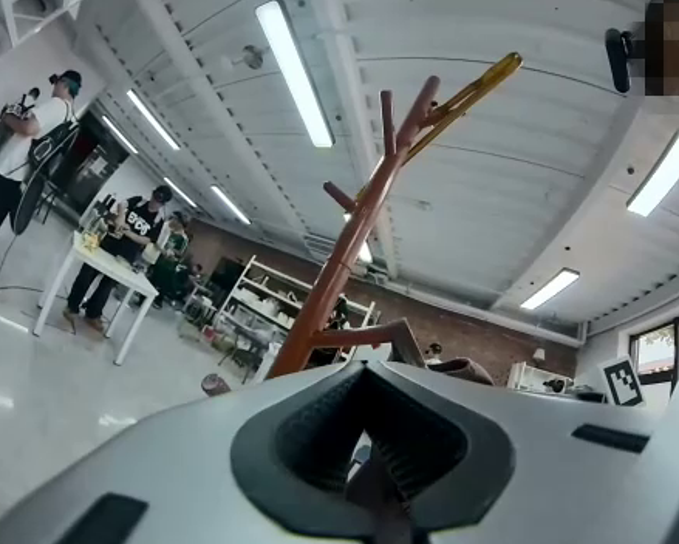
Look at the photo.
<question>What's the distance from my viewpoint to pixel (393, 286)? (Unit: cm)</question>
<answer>Somewhere near 455.5 cm.</answer>
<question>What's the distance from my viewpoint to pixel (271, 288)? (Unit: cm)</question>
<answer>Somewhere near 506.1 cm.</answer>
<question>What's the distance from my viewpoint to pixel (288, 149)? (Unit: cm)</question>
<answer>Somewhere near 282.9 cm.</answer>
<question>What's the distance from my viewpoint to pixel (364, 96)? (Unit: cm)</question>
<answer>Somewhere near 165.1 cm.</answer>
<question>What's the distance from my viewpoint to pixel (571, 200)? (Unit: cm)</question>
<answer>Somewhere near 146.6 cm.</answer>
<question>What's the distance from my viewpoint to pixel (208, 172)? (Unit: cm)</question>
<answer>Somewhere near 457.4 cm.</answer>
